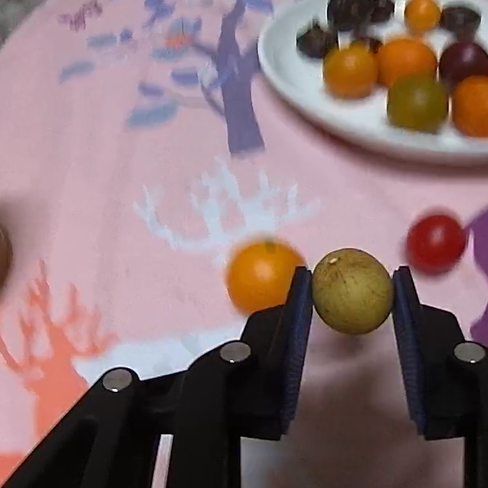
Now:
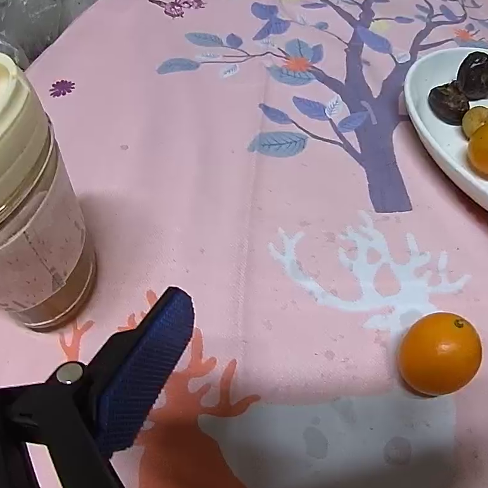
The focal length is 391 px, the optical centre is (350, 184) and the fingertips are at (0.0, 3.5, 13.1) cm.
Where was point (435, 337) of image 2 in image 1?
[252, 262]
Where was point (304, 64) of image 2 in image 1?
[183, 40]
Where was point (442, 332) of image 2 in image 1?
[257, 257]
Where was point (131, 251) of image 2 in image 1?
[31, 232]
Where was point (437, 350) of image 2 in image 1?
[255, 274]
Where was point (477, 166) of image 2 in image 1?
[334, 94]
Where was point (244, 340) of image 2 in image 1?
[107, 289]
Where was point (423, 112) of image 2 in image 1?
[285, 55]
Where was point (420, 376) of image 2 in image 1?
[239, 300]
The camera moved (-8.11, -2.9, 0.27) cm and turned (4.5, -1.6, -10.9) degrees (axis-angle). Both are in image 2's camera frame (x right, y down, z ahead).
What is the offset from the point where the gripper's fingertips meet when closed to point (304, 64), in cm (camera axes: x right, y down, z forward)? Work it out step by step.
Same point in image 1: (183, 40)
Lens distortion: too large to triangulate
Depth: about 34.1 cm
Right of the camera: about -4.2 cm
Down from the camera: about -10.9 cm
Offset = (right, down, depth) - fingertips = (-4.2, -10.9, 34.1) - (0.0, 3.5, 13.1) = (-4.2, -14.4, 21.0) cm
Between the fingers? no
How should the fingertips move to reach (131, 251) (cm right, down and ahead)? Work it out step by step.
Same point in image 1: (31, 232)
Lens distortion: too large to triangulate
Depth: about 18.6 cm
Right of the camera: about -11.9 cm
Down from the camera: about 3.7 cm
Offset = (right, down, depth) - fingertips = (-11.9, 3.7, 18.6) - (0.0, 3.5, 13.1) = (-11.9, 0.2, 5.5) cm
Between the fingers? no
